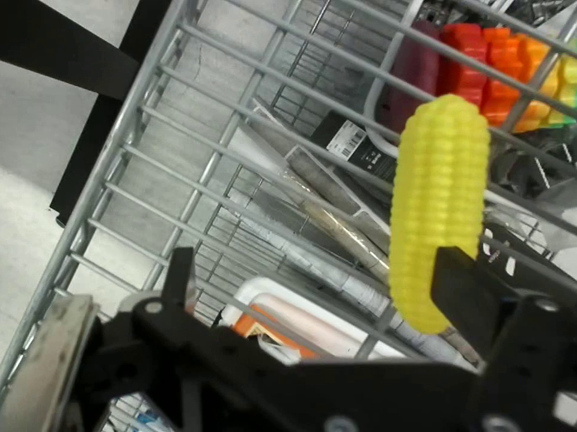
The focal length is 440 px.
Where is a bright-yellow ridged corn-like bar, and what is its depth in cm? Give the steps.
Pixel: (440, 182)
Endpoints: (425, 332), (448, 95)
Size in the image = √((448 - 425)² + (332 - 95)²) = 238 px
Physical size ≈ 9.2 cm
Distance from the camera = focal length × physical size / size in the image = 440 × 9.2 / 238 = 17.0 cm
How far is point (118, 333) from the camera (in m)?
0.11
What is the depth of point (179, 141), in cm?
91.9
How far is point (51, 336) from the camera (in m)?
0.10
